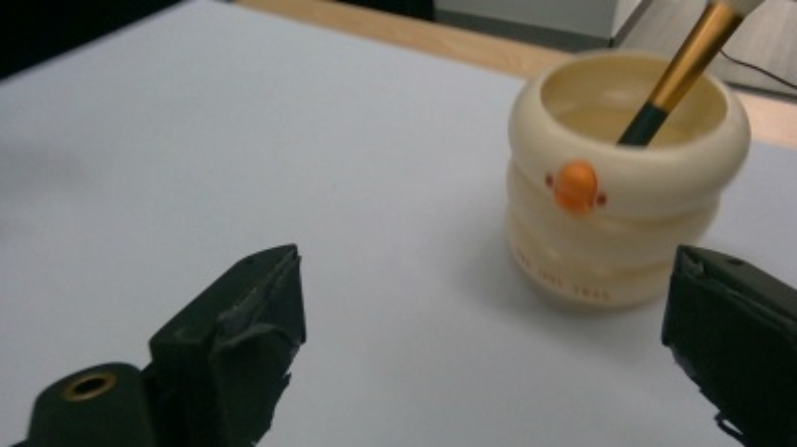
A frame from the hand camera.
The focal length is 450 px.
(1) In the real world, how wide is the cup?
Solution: 100 mm
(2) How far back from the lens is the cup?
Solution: 182 mm
